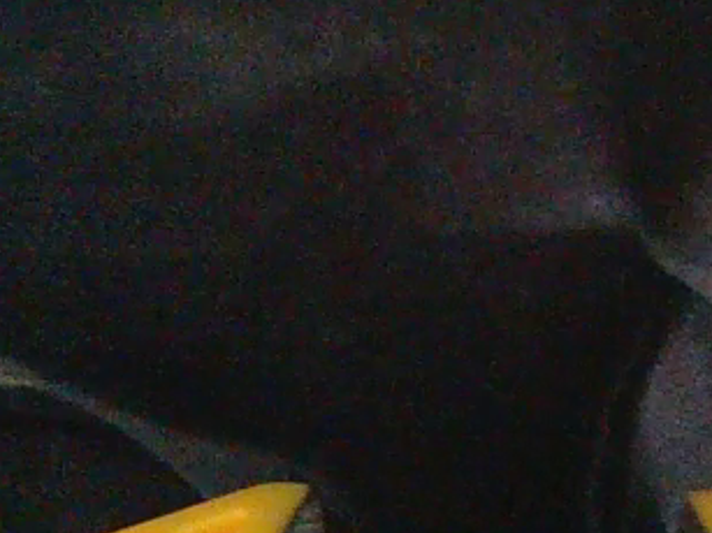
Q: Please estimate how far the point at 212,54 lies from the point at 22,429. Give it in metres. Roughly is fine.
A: 0.06 m.
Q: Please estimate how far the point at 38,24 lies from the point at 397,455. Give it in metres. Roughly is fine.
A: 0.07 m.
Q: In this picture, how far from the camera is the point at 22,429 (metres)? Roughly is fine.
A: 0.12 m.
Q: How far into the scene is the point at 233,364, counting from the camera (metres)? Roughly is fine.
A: 0.12 m.
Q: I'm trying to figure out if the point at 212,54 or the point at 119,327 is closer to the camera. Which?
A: The point at 212,54.
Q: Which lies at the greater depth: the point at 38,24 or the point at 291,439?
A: The point at 291,439.
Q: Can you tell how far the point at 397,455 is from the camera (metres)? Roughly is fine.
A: 0.12 m.
